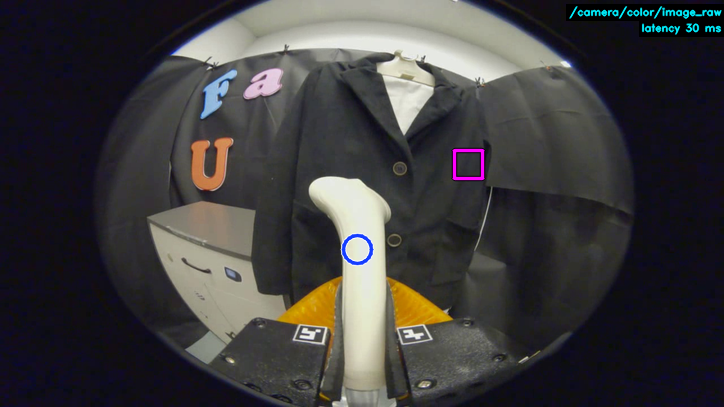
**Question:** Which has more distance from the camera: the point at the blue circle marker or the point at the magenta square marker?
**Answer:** The point at the magenta square marker.

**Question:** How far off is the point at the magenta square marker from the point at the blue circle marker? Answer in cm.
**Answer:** 29.8 centimetres.

